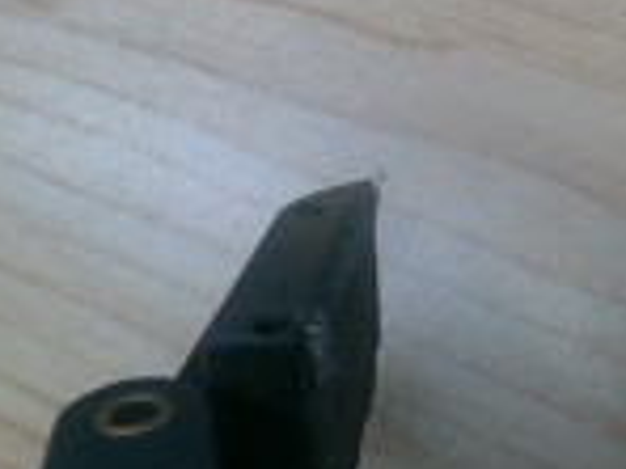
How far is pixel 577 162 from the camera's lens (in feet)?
0.408

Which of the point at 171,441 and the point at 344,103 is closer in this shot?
the point at 171,441

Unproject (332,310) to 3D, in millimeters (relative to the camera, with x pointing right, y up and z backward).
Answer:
(2, -6, -75)

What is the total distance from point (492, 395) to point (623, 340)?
18 mm

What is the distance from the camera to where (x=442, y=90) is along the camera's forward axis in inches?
5.22

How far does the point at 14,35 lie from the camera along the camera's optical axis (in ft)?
0.482

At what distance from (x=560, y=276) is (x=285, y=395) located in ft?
0.192

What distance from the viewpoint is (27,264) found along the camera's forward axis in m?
0.129

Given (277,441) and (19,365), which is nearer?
(277,441)

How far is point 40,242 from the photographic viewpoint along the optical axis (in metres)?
0.130

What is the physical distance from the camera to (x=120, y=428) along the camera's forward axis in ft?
0.228

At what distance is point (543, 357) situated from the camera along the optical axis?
113mm

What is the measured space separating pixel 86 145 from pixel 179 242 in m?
0.021

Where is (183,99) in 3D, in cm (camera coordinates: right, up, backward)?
(-1.8, 2.0, -13.8)

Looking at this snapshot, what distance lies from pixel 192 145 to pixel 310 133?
1.7 centimetres

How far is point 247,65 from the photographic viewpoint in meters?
0.139

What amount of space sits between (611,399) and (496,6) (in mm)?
63

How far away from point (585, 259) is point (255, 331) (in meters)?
0.061

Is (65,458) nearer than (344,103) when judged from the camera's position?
Yes

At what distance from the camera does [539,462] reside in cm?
10.7

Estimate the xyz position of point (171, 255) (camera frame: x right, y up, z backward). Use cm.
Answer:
(-1.8, -0.3, -12.7)
